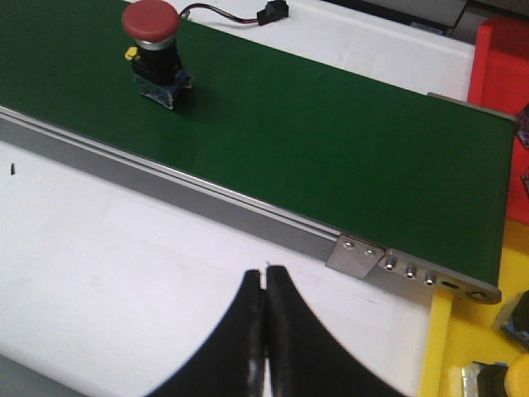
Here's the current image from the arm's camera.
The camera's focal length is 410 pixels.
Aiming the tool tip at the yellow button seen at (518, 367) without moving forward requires 5.9 inches right and 4.5 inches down.
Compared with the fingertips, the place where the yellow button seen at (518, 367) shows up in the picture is lower.
